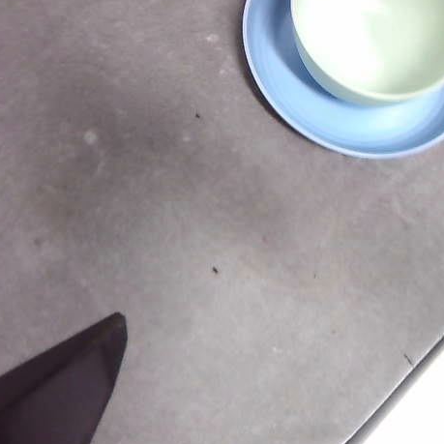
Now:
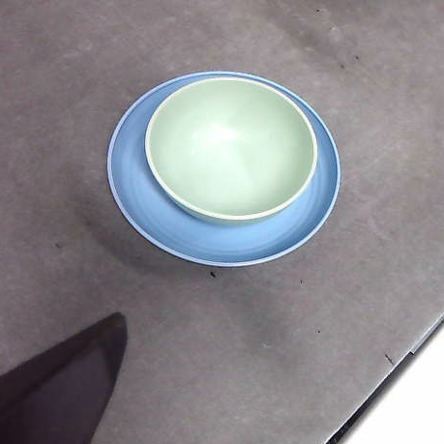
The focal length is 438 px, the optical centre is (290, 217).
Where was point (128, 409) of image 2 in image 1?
[131, 424]
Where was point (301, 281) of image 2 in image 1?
[315, 275]
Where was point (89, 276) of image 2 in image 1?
[76, 277]
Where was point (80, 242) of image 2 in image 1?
[62, 236]
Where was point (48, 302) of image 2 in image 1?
[33, 309]
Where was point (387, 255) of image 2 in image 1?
[411, 242]
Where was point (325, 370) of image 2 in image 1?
[340, 374]
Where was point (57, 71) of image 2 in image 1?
[12, 8]
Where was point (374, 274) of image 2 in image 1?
[396, 264]
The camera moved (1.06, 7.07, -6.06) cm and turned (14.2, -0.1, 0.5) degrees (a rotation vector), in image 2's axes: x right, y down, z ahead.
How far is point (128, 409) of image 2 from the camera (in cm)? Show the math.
Same point in image 1: (131, 424)
Lens distortion: small
With the camera's turn undone = (131, 424) rotated by (-14.2, 0.1, -0.5) degrees = (107, 580)
Parallax in y = 580 - 409 = 171 px
Pixels from centre = 580 - 217 = 363 px
Depth = (focal length × move down - pixels from centre × move ahead) / parallax = (438 × 7.07 - 363 × (-6.06)) / 171 = (3096.66 - (-2199.78)) / 171 = 5296.44 / 171 = 31.0 cm
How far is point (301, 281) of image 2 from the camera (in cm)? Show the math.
Same point in image 1: (315, 275)
Lens distortion: small
With the camera's turn undone = (315, 275) rotated by (-14.2, 0.1, -0.5) degrees = (319, 391)
Parallax in y = 391 - 281 = 110 px
Pixels from centre = 391 - 217 = 174 px
Depth = (focal length × move down - pixels from centre × move ahead) / parallax = (438 × 7.07 - 174 × (-6.06)) / 110 = (3096.66 - (-1054.44)) / 110 = 4151.1 / 110 = 37.7 cm
